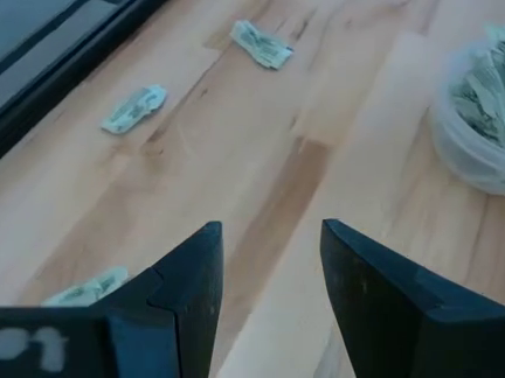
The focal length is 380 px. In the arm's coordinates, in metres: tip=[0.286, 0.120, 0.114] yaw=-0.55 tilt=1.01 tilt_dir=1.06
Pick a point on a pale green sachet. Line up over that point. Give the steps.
Pale green sachet: at (265, 47)
Spot straight below the gripper: (274, 341)
Error right in the picture: about 0.004 m
Error up in the picture: about 0.235 m
Picture right, in the arm's axes = (cos(yaw), sin(yaw)) = (cos(-0.55), sin(-0.55)) = (0.853, -0.523)
Picture up, in the arm's axes = (-sin(yaw), cos(yaw)) = (0.523, 0.853)
Move = error right * picture right + error up * picture up = 0.004 * (0.853, -0.523) + 0.235 * (0.523, 0.853) = (0.126, 0.198) m
Goal = tip + move = (0.286, 0.120) + (0.126, 0.198) = (0.412, 0.318) m
Length of the move = sqrt(0.126^2 + 0.198^2) = 0.235 m
Lined up before moving (within 0.02 m)? 0.235 >= 0.02, so no
